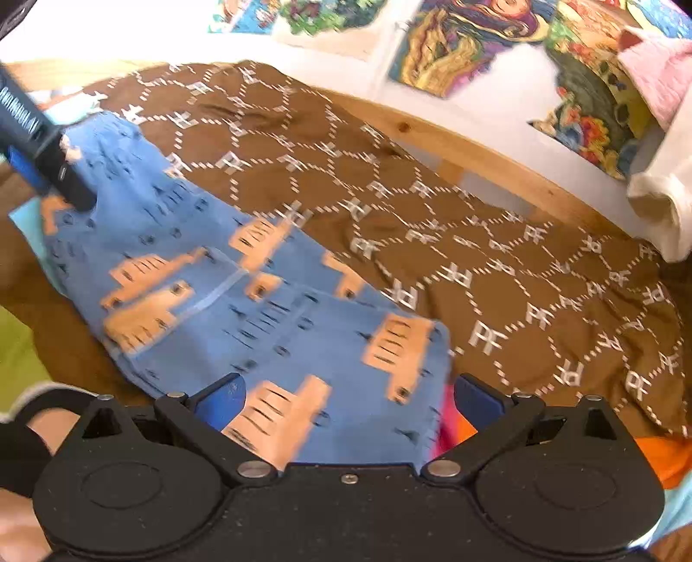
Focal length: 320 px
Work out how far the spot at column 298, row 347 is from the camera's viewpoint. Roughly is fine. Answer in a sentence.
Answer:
The spot at column 298, row 347 is at a depth of 22 cm.
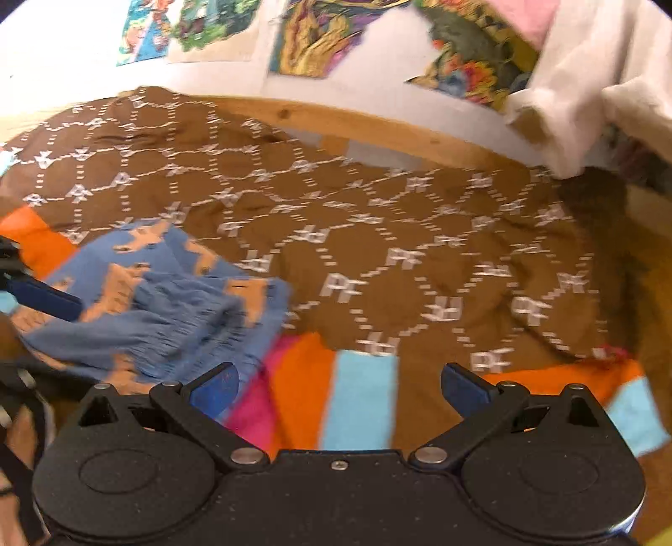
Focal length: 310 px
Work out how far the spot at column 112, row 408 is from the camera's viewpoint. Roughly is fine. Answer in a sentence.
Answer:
The spot at column 112, row 408 is at a depth of 6 cm.
